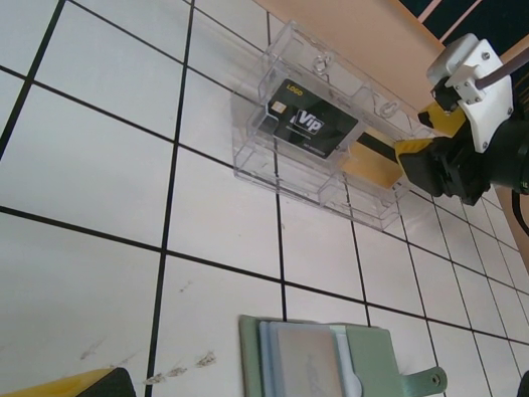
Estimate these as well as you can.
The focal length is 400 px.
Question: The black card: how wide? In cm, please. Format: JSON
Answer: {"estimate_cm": 5.1}

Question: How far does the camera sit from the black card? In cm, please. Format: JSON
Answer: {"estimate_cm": 37.0}

